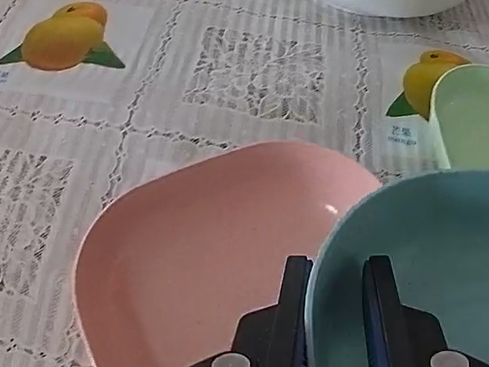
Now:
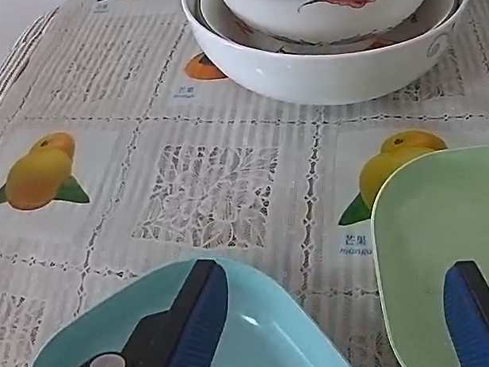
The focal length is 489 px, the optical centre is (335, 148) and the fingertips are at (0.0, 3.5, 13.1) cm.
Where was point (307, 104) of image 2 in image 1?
[347, 12]
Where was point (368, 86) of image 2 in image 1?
[416, 3]
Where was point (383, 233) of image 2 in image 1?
[441, 120]
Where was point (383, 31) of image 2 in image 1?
out of view
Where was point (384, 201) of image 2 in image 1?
[439, 95]
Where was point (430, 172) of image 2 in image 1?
[471, 81]
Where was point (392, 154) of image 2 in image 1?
[430, 64]
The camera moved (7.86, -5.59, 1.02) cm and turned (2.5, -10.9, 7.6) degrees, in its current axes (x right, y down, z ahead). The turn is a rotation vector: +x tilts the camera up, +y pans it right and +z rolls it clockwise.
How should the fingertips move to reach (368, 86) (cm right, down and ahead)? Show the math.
Same point in image 1: (416, 3)
Lens distortion: small
Corrected for the turn = (416, 3) rotated by (-2.5, 10.9, -7.6) degrees = (494, 4)
Shift in x = 494 − 368 = 126 px
Pixels from centre = 494 − 335 = 159 px
Depth = (focal length × move right − pixels from centre × move ahead) / shift = (489 × 7.86 − 159 × 1.02) / 126 = (3843.54 − 162.18) / 126 = 3681.36 / 126 = 29.2 cm
Right of the camera = (x − centre x) × depth / focal length = (368 − 335) × 29.2 / 489 = 2.0 cm
Down from the camera = (y − centre y) × depth / focal length = (86 − 148) × 29.2 / 489 = -3.7 cm
From the fingertips = (right, down, depth) − fingertips = (2.0, -3.7, 29.2) − (0.0, 3.5, 13.1) = (2.0, -7.2, 16.1) cm
Would the fingertips close on that exact spot? no
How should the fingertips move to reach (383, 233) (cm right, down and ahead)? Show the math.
Same point in image 1: (441, 120)
Lens distortion: small
Corrected for the turn = (441, 120) rotated by (-2.5, 10.9, -7.6) degrees = (540, 119)
Shift in x = 540 − 383 = 157 px
Pixels from centre = 540 − 335 = 205 px
Depth = (focal length × move right − pixels from centre × move ahead) / shift = (489 × 7.86 − 205 × 1.02) / 157 = (3843.54 − 209.1) / 157 = 3634.44 / 157 = 23.1 cm
Right of the camera = (x − centre x) × depth / focal length = (383 − 335) × 23.1 / 489 = 2.3 cm
Down from the camera = (y − centre y) × depth / focal length = (233 − 148) × 23.1 / 489 = 4.0 cm
From the fingertips = (right, down, depth) − fingertips = (2.3, 4.0, 23.1) − (0.0, 3.5, 13.1) = (2.3, 0.5, 10.0) cm
Would the fingertips close on that exact spot? no
